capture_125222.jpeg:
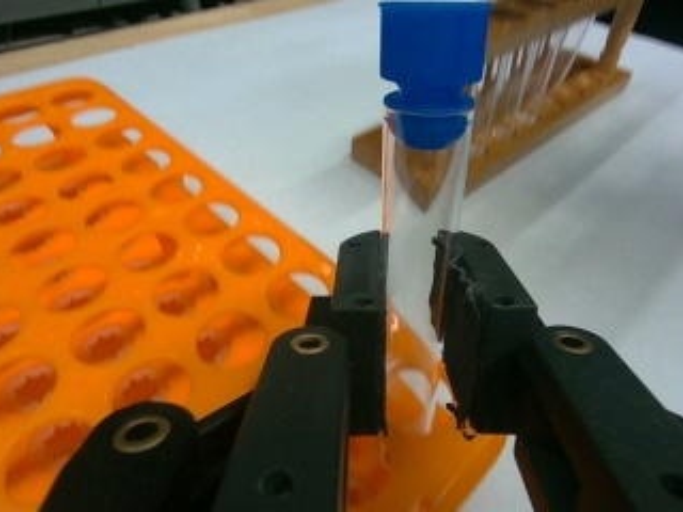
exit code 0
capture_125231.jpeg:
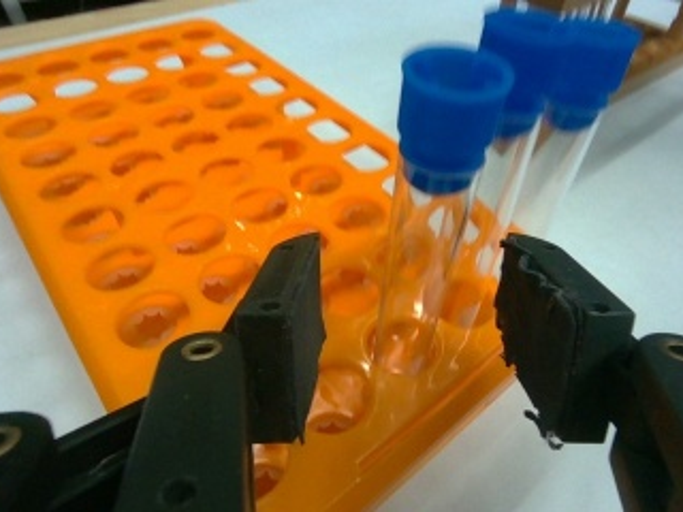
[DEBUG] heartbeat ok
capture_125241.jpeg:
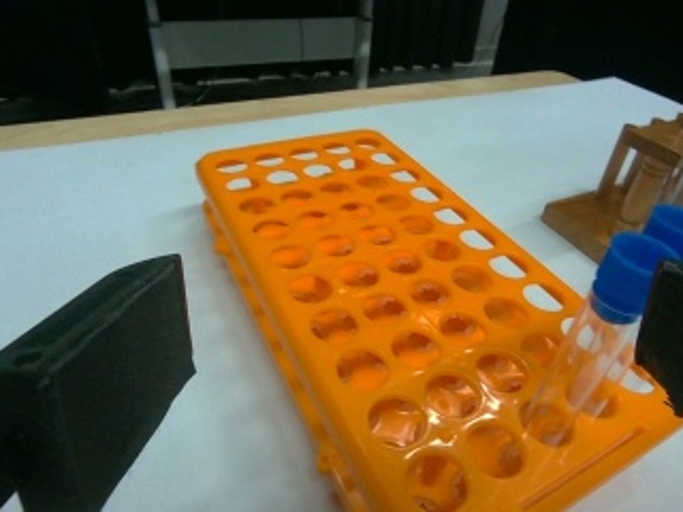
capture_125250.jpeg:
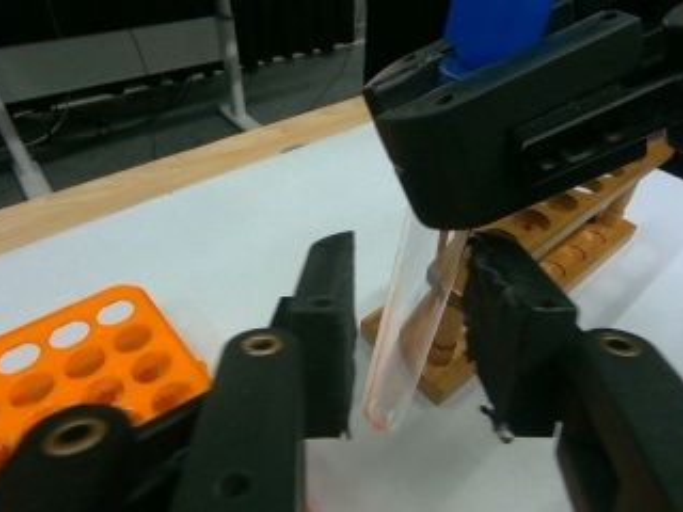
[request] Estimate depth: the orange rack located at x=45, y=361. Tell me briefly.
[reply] Roughly 22.4cm from the viewpoint.
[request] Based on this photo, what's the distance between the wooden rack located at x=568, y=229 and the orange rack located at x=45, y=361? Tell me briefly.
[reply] It's about 27.2cm.
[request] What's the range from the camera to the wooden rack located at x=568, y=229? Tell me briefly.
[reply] I'd estimate 24.8cm.
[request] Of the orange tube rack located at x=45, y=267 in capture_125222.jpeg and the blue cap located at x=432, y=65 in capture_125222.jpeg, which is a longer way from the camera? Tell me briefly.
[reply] The orange tube rack lies farther out.
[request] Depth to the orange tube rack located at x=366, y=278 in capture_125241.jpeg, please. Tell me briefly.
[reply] Its depth is about 20.8cm.
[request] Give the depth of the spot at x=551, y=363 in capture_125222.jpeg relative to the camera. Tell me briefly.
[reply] It's 6.6cm away.
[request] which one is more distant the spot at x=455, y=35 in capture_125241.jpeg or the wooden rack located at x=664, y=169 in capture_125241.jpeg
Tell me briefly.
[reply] Farther: the spot at x=455, y=35 in capture_125241.jpeg
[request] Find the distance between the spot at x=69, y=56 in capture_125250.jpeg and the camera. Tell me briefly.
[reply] 146.6cm from the camera.
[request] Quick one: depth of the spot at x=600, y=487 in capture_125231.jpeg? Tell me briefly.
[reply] Depth: 13.8cm.
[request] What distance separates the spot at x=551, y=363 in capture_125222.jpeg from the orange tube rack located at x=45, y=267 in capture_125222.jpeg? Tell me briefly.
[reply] That's roughly 14.0cm.
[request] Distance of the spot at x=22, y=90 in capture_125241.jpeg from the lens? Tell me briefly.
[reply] Around 167.4cm.
